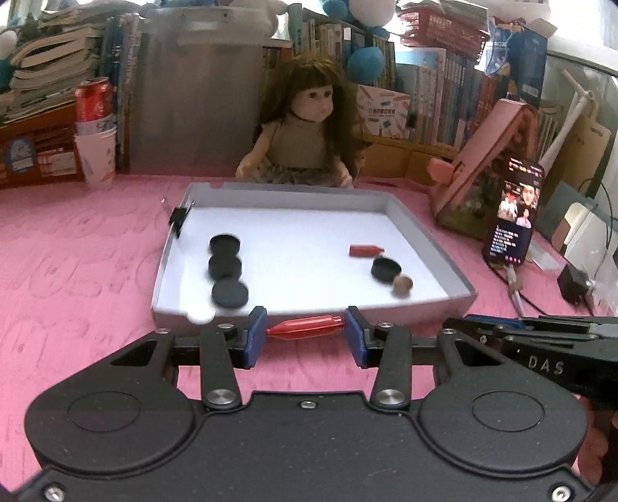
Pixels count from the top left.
I'd like the distance from the camera to the point at (x=175, y=96).
(1) 16.4 inches
(2) 2.3 inches
(3) 4.4 inches
(4) 8.5 inches
(1)
Depth reading at the point at (x=439, y=195)?
(1) 11.9 inches
(2) 18.3 inches
(2)
How much farther off is the point at (x=523, y=195) than the point at (x=492, y=403)?
(1) 17.8 inches
(2) 11.8 inches
(2)
What's the range from the camera to the point at (x=210, y=83)?
(1) 16.7 inches
(2) 7.9 inches
(3) 3.7 inches
(1)
Is the point at (x=444, y=460) less than 3.4 inches out from the lens?
(1) No
(2) Yes
(2)
Estimate the camera's range to the point at (x=113, y=241).
(1) 22.0 inches
(2) 11.2 inches
(2)
distance from the point at (x=439, y=195) to the point at (x=444, y=460)?
(1) 7.2 inches
(2) 19.3 inches
(3) 11.8 inches
(4) 4.4 inches
(2)
